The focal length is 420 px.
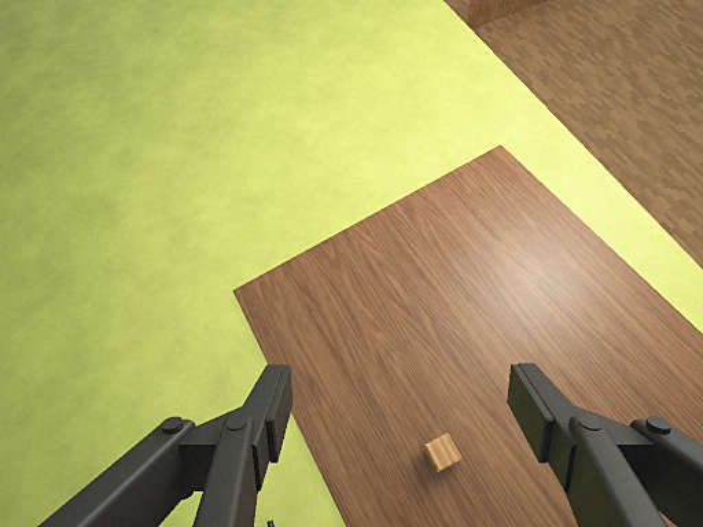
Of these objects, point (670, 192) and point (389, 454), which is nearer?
point (389, 454)

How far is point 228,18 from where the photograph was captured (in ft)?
2.375

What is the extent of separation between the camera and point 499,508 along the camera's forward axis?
355 mm

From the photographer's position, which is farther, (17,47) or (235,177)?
(17,47)

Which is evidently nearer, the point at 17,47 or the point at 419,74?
the point at 419,74

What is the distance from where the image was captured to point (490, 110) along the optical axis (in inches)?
22.26

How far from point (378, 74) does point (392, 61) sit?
0.035m

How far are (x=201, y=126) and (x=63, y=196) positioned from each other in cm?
20.6

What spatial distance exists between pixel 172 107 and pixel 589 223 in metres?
0.590

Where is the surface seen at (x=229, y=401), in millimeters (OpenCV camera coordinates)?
(-121, 138, 421)

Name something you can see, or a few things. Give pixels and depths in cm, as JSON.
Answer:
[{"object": "cube", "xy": [442, 452], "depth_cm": 35.8}]

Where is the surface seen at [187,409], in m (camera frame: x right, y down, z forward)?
(-0.164, 0.146, 0.421)

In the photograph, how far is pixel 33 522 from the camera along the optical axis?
0.388m

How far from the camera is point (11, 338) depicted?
479 millimetres

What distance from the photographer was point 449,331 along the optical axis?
429mm

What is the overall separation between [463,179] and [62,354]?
0.500m

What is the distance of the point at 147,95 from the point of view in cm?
65.1

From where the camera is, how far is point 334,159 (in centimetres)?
55.3
